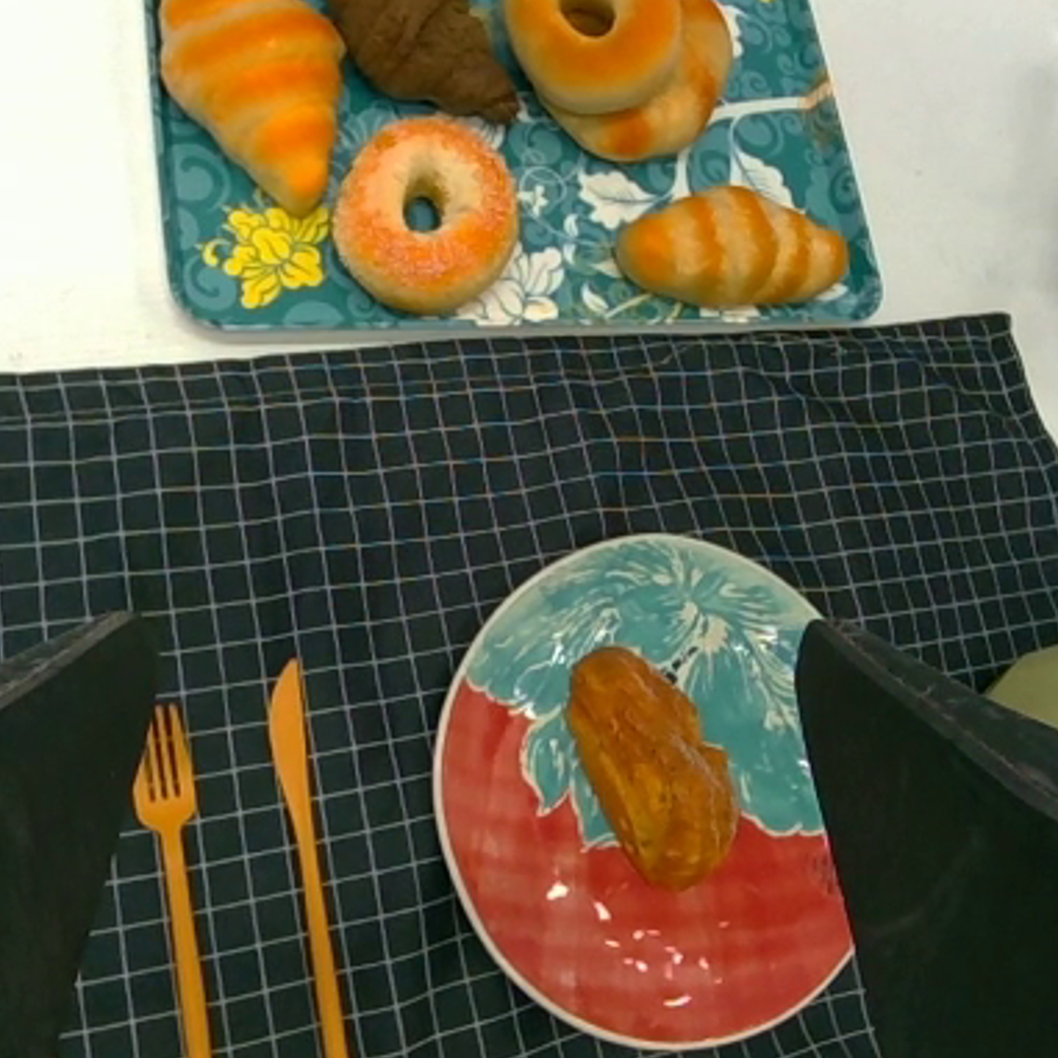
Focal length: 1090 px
(1) Measuring sideways from the patterned tray located at <254, 267>, which edge of the frame, left or right, could a ruler reach in the shortest distance?
Solution: Left.
(2) Which way should the camera pan to push the patterned tray located at <254, 267> further from the centre of the view, left or right?
Solution: Right.
